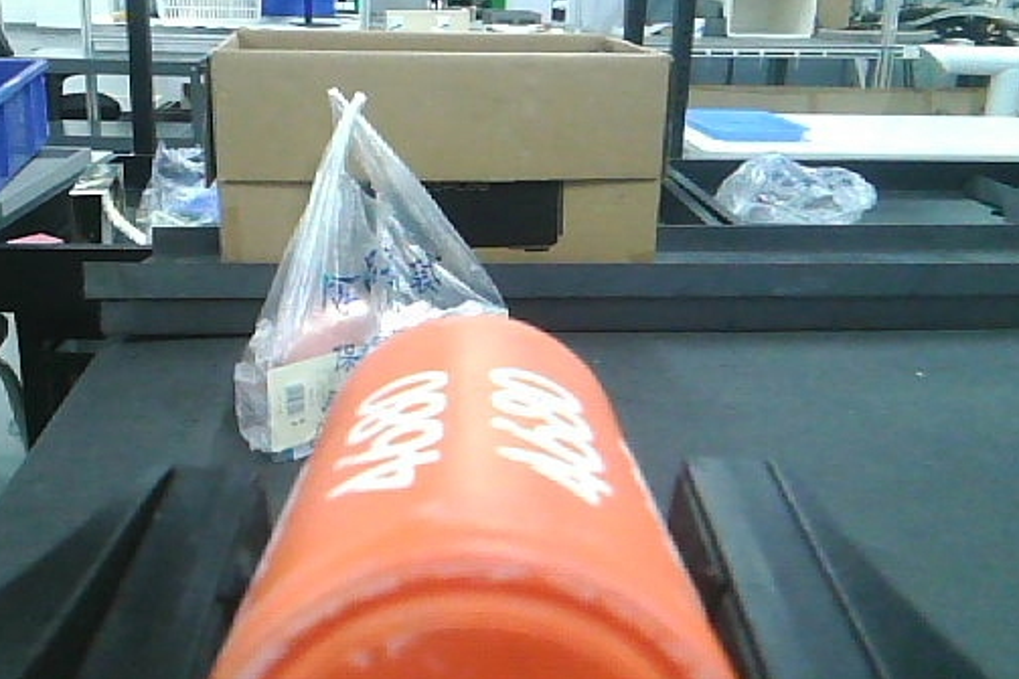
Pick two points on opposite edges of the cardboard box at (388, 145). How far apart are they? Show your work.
Real span ≈ 43.4 cm
Opposite edges: (215, 145), (661, 145)
Span in the image = 661 - 215 = 446 px
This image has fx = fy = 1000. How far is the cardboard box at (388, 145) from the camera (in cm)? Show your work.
Distance = focal length × real span / span in the image = 1000 × 43.4 / 446 = 97.3 cm
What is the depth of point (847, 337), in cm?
103.3
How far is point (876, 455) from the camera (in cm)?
80.2
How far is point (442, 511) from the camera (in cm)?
8.9
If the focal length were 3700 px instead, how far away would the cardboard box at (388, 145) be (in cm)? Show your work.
Distance = focal length × real span / span in the image = 3700 × 43.4 / 446 = 360.0 cm
